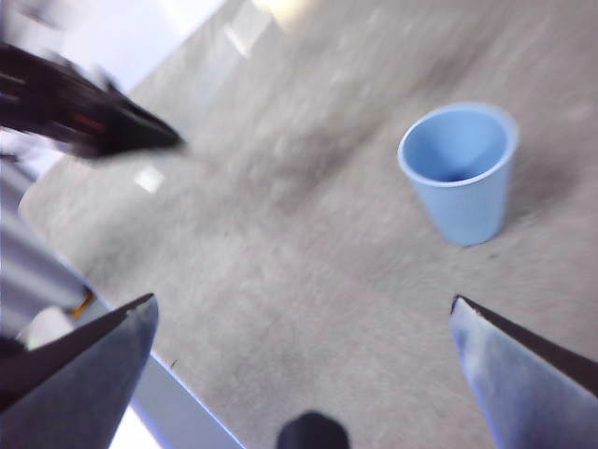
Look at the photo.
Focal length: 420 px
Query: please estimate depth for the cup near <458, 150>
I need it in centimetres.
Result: 36.6 cm.
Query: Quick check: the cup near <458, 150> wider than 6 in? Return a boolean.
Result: False
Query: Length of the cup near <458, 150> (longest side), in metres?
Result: It's about 0.116 m long.
